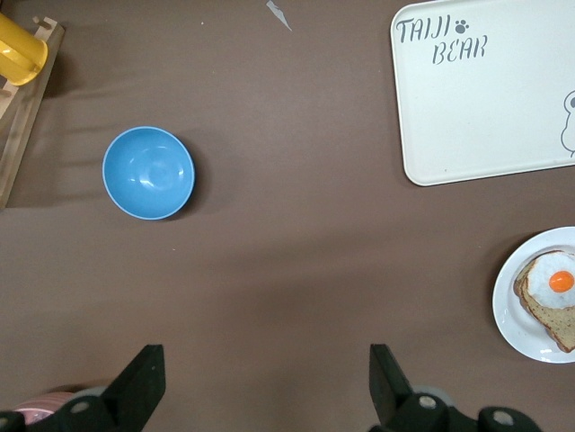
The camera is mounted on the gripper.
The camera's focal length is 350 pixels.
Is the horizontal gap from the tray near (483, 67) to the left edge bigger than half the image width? Yes.
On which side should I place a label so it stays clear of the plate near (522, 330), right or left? Left.
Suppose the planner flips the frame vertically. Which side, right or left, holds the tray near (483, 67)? Right.
